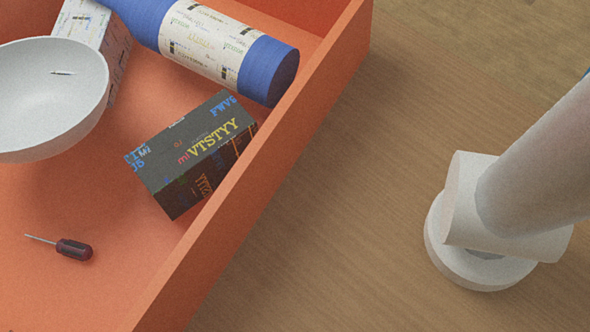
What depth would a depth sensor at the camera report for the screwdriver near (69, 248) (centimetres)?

I'd say 59.9 cm.

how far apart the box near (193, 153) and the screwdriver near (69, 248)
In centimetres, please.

Somewhere around 18.1 cm.

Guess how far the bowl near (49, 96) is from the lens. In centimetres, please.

Roughly 64.1 cm.

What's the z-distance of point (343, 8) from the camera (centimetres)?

65.9 cm, roughly.

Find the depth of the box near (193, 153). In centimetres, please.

Close to 57.5 cm.

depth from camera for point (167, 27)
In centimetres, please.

It's 61.2 cm away.

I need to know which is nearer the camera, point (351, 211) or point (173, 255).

That would be point (173, 255).

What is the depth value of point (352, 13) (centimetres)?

Its depth is about 59.7 cm.

